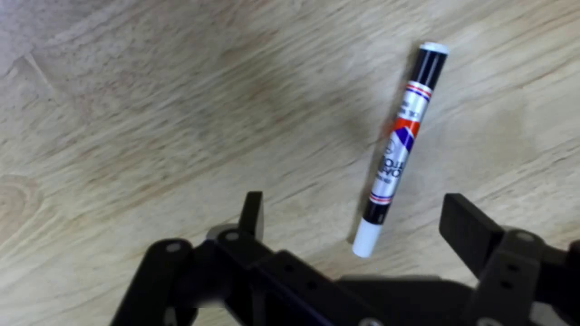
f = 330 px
To pick up the marker at (398, 140), how wide is it across? Measure in millimeters.
14 millimetres.
Please report the distance between the lens and the marker at (398, 140). Measure in millimeters.
207 millimetres.
Roughly how long would you say the marker at (398, 140) is? Measure in millimeters.
149 millimetres.
